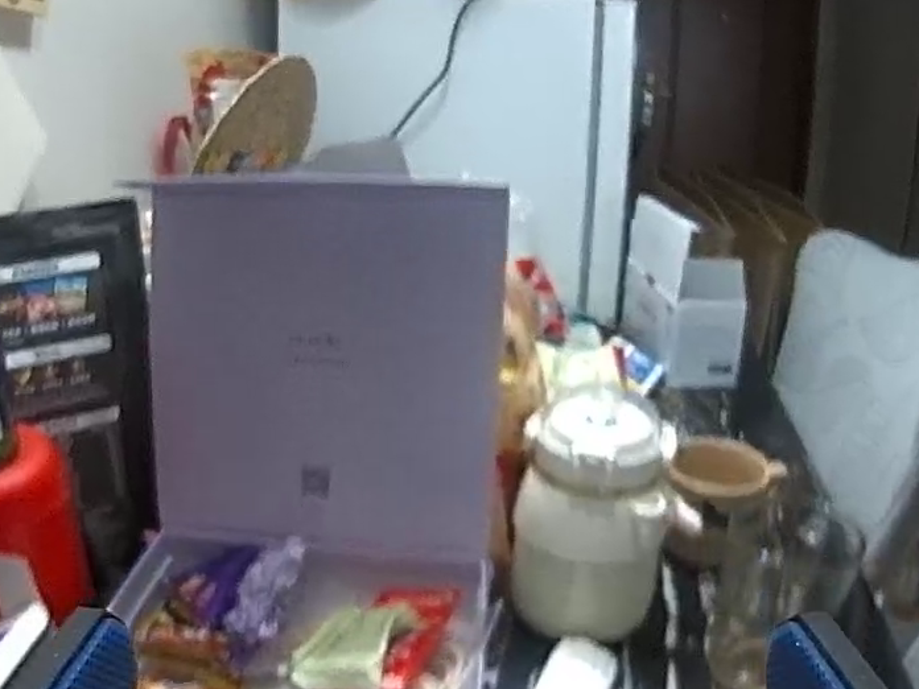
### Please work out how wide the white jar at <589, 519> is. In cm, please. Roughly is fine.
It's about 9 cm across.

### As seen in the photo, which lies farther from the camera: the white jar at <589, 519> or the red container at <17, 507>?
The white jar is further.

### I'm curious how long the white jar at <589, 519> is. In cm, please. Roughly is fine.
15 cm or so.

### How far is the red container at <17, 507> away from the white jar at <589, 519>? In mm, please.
I get 324 mm.

